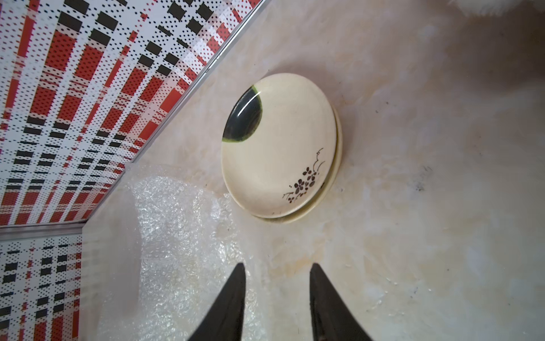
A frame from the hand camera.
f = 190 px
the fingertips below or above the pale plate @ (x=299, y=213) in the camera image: below
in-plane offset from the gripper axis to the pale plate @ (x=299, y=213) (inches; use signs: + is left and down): -1.0, 1.6
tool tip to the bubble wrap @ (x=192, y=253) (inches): 10.2
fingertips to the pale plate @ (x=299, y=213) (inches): 4.3
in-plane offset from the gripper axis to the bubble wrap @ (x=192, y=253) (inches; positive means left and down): 5.2, 6.4
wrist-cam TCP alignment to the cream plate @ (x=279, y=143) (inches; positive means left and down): -0.2, -0.3
